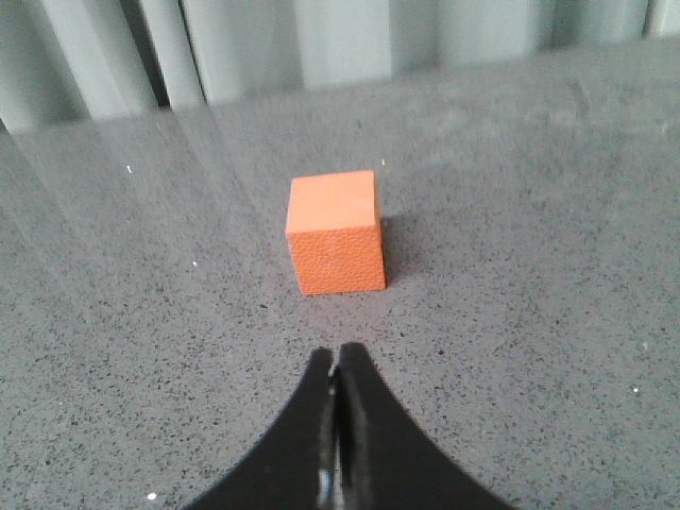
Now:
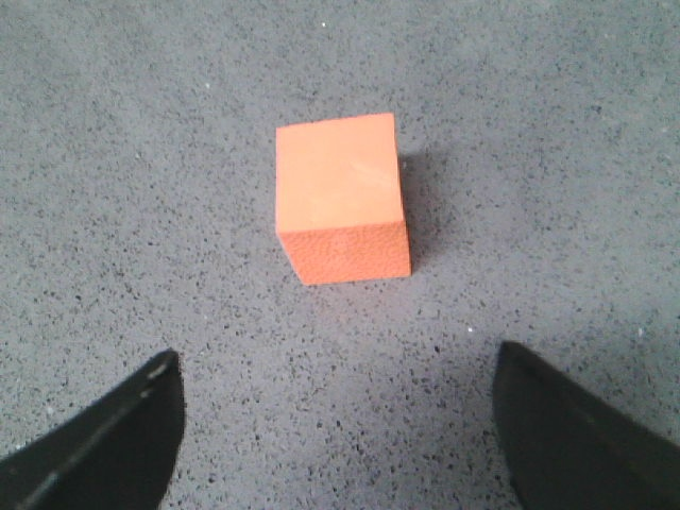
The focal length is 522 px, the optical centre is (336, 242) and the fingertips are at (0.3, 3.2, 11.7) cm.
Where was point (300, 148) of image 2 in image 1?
[308, 188]
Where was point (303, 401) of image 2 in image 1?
[295, 368]
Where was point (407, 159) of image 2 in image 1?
[388, 220]
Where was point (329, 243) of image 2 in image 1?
[323, 246]
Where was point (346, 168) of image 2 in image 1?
[338, 198]
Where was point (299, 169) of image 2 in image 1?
[305, 199]
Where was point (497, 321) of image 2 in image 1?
[449, 316]
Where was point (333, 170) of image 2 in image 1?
[329, 199]
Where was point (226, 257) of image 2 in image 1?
[245, 279]
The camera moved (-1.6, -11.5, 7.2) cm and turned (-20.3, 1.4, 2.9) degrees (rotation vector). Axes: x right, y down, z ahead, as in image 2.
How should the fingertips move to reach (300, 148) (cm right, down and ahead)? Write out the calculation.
Match in image 1: (308, 188)
Lens distortion: small
With the camera's turn undone = (308, 188) rotated by (20.3, -1.4, -2.9) degrees = (283, -13)
Parallax in y = -13 - 148 = -161 px
Pixels from centre = -13 - 242 = -255 px
Depth = (focal length × move down - pixels from centre × move ahead) / parallax = (522 × (-11.5) - (-255) × 7.2) / (-161) = (-6003 - (-1836)) / (-161) = -4167 / (-161) = 25.9 cm
Right of the camera = (x - centre x) × depth / focal length = (300 - 336) × 25.9 / 522 = -1.8 cm
Down from the camera = (y - centre y) × depth / focal length = (148 - 242) × 25.9 / 522 = -4.7 cm
Offset = (right, down, depth) - fingertips = (-1.8, -4.7, 25.9) - (0.3, 3.2, 11.7) = (-2.1, -7.9, 14.2) cm
Between the fingers? no
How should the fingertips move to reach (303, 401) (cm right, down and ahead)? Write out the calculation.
Match in image 1: (295, 368)
Lens distortion: small
With the camera's turn undone = (295, 368) rotated by (20.3, -1.4, -2.9) degrees = (285, 183)
Parallax in y = 183 - 401 = -218 px
Pixels from centre = 183 - 242 = -59 px
Depth = (focal length × move down - pixels from centre × move ahead) / parallax = (522 × (-11.5) - (-59) × 7.2) / (-218) = (-6003 - (-424.8)) / (-218) = -5578.2 / (-218) = 25.6 cm
Right of the camera = (x - centre x) × depth / focal length = (303 - 336) × 25.6 / 522 = -1.6 cm
Down from the camera = (y - centre y) × depth / focal length = (401 - 242) × 25.6 / 522 = 7.8 cm
Offset = (right, down, depth) - fingertips = (-1.6, 7.8, 25.6) - (0.3, 3.2, 11.7) = (-1.9, 4.6, 13.9) cm
Between the fingers? no
